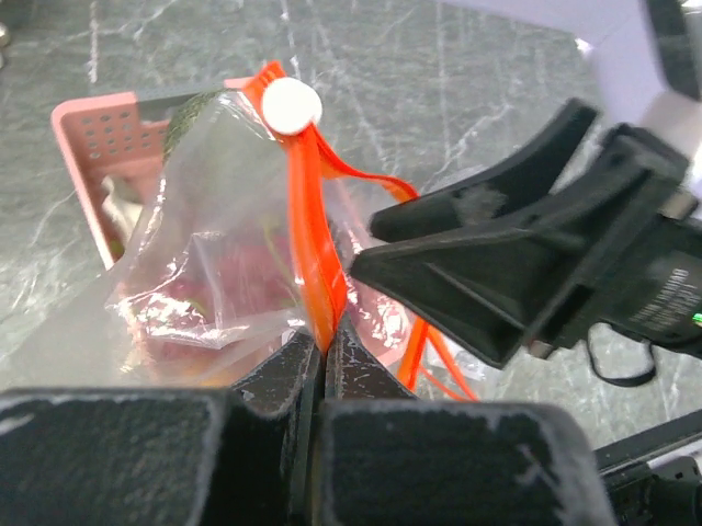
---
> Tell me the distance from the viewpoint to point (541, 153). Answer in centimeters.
20.4 centimeters.
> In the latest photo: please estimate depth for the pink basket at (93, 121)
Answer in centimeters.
34.9 centimeters.
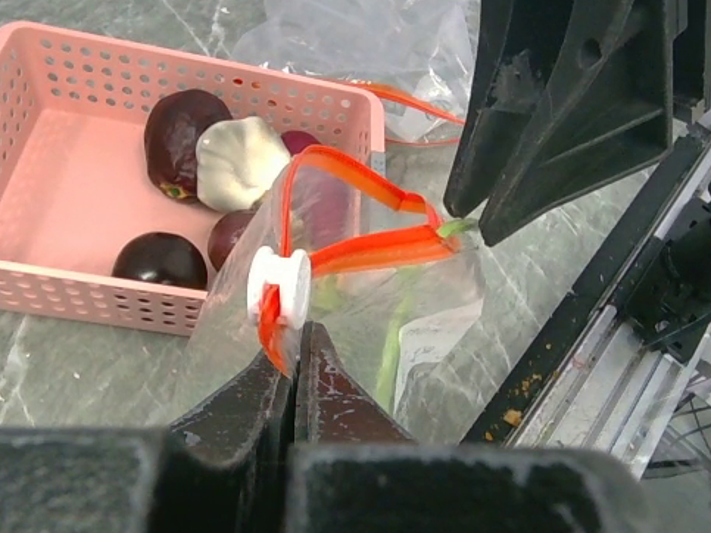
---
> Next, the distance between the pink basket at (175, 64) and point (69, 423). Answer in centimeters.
27.5 centimeters.
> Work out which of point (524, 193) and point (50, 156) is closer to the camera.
Point (524, 193).
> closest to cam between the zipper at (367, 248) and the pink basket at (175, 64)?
The zipper.
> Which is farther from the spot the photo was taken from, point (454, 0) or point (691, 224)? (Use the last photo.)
Point (454, 0).
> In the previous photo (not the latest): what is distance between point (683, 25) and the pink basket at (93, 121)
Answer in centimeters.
38.6 centimeters.
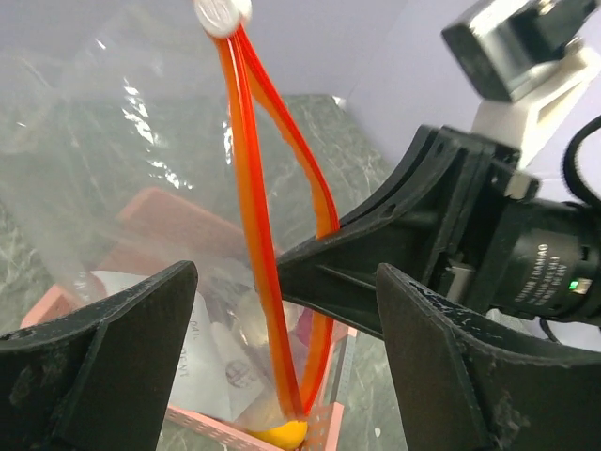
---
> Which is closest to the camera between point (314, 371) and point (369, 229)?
Point (369, 229).
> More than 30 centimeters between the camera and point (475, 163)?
No.
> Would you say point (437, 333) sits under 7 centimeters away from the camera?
No.
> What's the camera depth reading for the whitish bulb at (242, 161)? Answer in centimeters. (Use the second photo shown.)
43.6 centimeters.
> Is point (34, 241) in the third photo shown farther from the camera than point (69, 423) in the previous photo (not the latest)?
Yes.
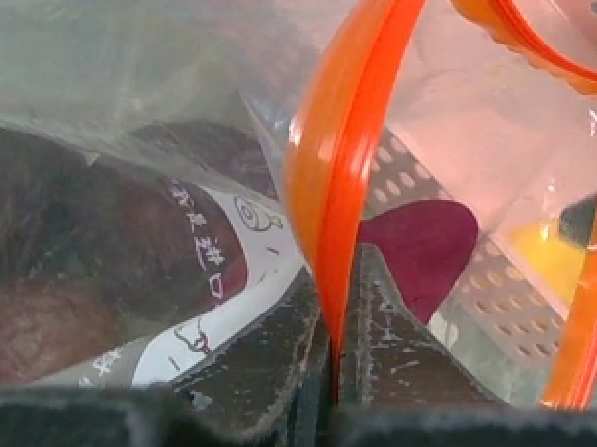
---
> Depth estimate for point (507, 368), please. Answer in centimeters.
39.2 centimeters.
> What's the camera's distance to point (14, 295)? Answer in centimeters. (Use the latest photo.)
31.3 centimeters.
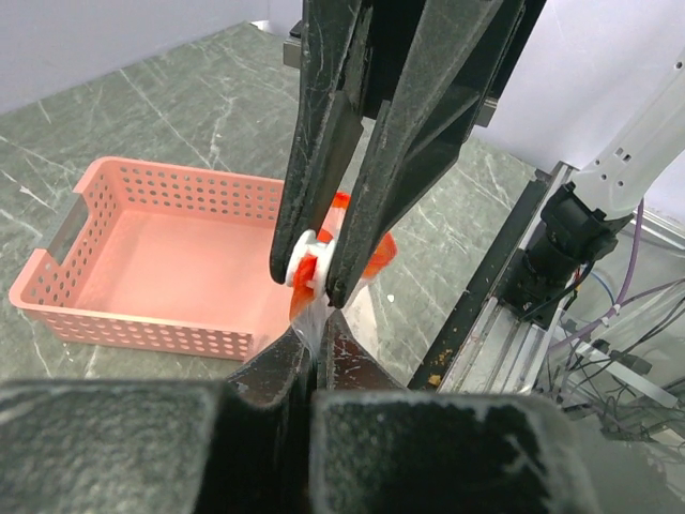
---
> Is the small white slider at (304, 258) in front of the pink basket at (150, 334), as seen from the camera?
Yes.
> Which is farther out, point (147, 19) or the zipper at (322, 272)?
Point (147, 19).
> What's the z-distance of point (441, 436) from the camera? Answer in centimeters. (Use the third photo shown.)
9.1 centimeters.
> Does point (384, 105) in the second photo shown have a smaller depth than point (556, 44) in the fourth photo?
No.
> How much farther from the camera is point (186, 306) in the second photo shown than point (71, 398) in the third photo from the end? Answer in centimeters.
27.7 centimeters.
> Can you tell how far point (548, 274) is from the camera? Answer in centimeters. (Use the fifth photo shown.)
56.4 centimeters.
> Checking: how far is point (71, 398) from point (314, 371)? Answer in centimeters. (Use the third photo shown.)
14.5 centimeters.
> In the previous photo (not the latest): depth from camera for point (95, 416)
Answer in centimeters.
3.8 centimeters.
